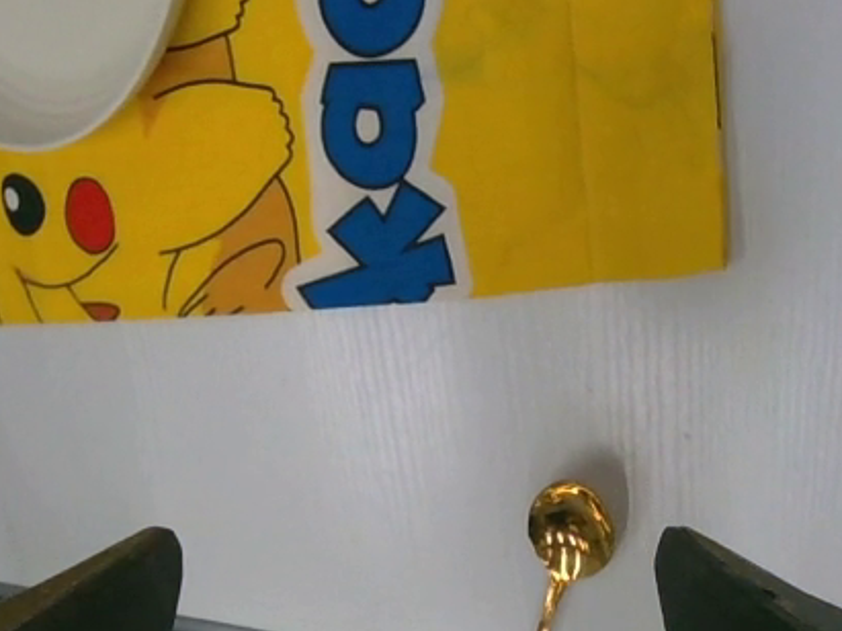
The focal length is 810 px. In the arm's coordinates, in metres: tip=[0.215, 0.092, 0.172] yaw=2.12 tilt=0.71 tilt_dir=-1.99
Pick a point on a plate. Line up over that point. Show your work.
Plate: pixel (29, 33)
Spot straight below the gripper: (619, 363)
Offset right in the image ≈ -0.272 m
Offset up in the image ≈ 0.123 m
Image right, in the arm's axes = (cos(yaw), sin(yaw)) = (cos(2.12), sin(2.12)) = (-0.522, 0.853)
Image up, in the arm's axes = (-sin(yaw), cos(yaw)) = (-0.853, -0.522)
Move = offset right * image right + offset up * image up = -0.272 * (-0.522, 0.853) + 0.123 * (-0.853, -0.522) = (0.037, -0.296) m
Goal = tip + move = (0.215, 0.092) + (0.037, -0.296) = (0.252, -0.204) m
Distance to move = sqrt(0.037^2 + (-0.296)^2) = 0.298 m
Lined up before moving (within 0.02 m)? 0.298 >= 0.02, so no
